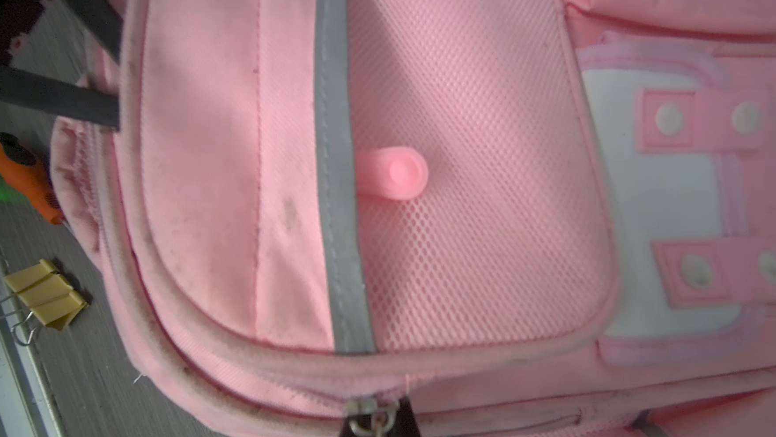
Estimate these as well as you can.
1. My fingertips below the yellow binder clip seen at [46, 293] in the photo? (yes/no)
Yes.
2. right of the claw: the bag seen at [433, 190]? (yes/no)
yes
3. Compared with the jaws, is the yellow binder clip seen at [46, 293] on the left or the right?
Easy: left.
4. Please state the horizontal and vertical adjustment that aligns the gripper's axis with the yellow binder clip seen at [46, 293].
You'd move 26.0 cm left and 6.0 cm down.
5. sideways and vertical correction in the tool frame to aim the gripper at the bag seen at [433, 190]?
It's 1.4 cm right and 6.0 cm up.
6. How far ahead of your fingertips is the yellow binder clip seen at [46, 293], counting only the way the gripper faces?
Something like 12.5 cm.
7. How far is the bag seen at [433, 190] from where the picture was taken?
Close to 7.8 cm.
